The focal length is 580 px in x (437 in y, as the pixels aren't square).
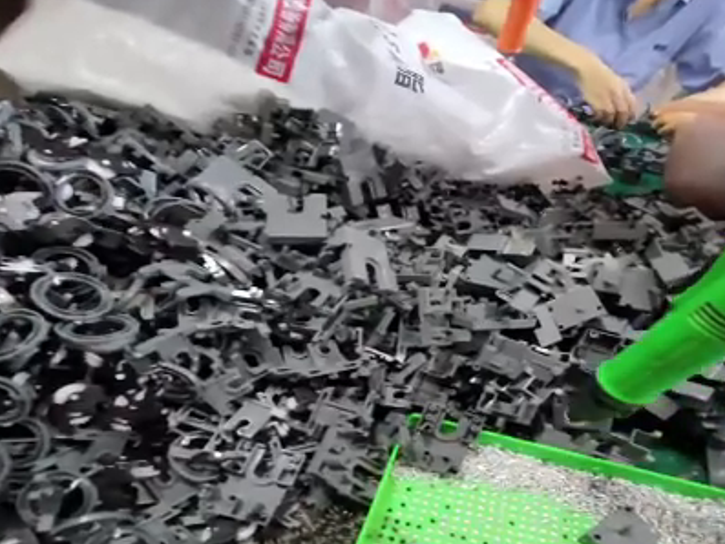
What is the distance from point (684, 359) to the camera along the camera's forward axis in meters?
0.227

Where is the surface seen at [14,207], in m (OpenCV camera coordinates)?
(-0.193, -0.046, 0.344)

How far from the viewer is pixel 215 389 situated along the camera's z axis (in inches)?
13.53

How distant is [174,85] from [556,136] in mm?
414

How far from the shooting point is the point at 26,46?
521mm

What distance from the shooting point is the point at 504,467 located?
1.225 ft

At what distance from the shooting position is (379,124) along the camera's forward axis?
585mm

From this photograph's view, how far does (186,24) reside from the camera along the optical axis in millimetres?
532

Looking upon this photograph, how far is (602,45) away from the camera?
3.704ft

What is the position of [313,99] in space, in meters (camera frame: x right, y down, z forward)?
(-0.042, -0.207, 0.559)

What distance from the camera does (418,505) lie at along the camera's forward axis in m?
0.350

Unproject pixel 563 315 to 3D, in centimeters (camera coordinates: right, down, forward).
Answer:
(14.7, 4.2, 40.7)

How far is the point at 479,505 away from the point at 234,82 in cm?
50.3

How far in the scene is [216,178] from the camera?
0.456m
